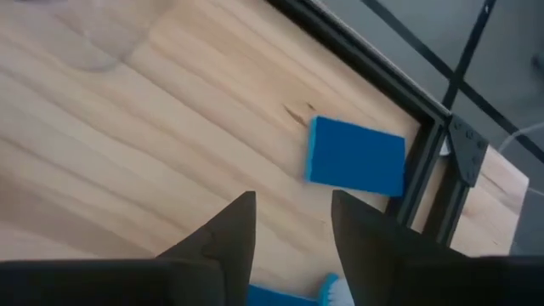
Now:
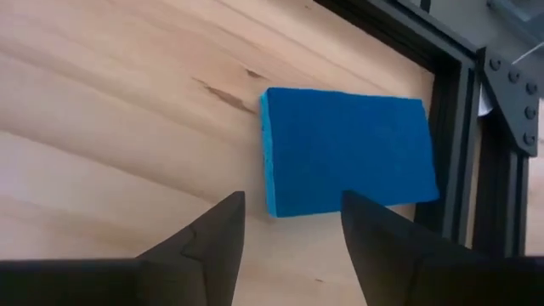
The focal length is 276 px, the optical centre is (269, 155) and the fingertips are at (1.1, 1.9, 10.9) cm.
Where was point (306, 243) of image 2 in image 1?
[321, 201]
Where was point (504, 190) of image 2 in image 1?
[447, 202]
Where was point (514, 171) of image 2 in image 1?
[457, 192]
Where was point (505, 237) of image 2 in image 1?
[440, 228]
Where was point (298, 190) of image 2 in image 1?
[323, 171]
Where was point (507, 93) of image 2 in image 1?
[461, 145]
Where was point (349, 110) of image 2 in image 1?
[359, 136]
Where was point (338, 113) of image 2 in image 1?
[353, 136]
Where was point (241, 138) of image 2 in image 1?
[298, 138]
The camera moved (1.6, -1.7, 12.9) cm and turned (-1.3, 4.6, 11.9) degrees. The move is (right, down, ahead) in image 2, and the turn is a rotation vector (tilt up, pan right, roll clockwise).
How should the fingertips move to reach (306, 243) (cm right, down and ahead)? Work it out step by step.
Same point in image 1: (321, 201)
Lens distortion: small
Without the rotation = (321, 201) rotated by (1.3, -4.6, -11.9) degrees = (306, 185)
Shift in y = 185 − 243 = -58 px
Pixels from centre = 185 − 155 = 30 px
Depth = (focal length × move down − pixels from centre × move ahead) ÷ shift = (276 × (-1.7) − 30 × 12.9) ÷ (-58) = (-469.2 − 387) ÷ (-58) = -856.2 ÷ (-58) = 14.8 cm
Right of the camera = (x − centre x) × depth ÷ focal length = (306 − 269) × 14.8 ÷ 276 = 2.0 cm
Down from the camera = (y − centre y) × depth ÷ focal length = (243 − 155) × 14.8 ÷ 276 = 4.7 cm
Offset = (right, down, depth) − fingertips = (2.0, 4.7, 14.8) − (1.1, 1.9, 10.9) = (0.9, 2.8, 3.9) cm
Between the fingers? no
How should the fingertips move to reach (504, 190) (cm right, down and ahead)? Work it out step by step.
Same point in image 1: (447, 202)
Lens distortion: small
Without the rotation = (447, 202) rotated by (1.3, -4.6, -11.9) degrees = (422, 160)
Shift in x = 422 − 504 = -82 px
Pixels from centre = 422 − 269 = 153 px
Depth = (focal length × move right − pixels from centre × move ahead) ÷ shift = (276 × 1.6 − 153 × 12.9) ÷ (-82) = (441.6 − 1973.7) ÷ (-82) = -1532.1 ÷ (-82) = 18.7 cm
Right of the camera ≈ 16.1 cm
Down from the camera ≈ 2.4 cm
Offset = (right, down, depth) − fingertips = (16.1, 2.4, 18.7) − (1.1, 1.9, 10.9) = (15.0, 0.5, 7.8) cm
Between the fingers? no
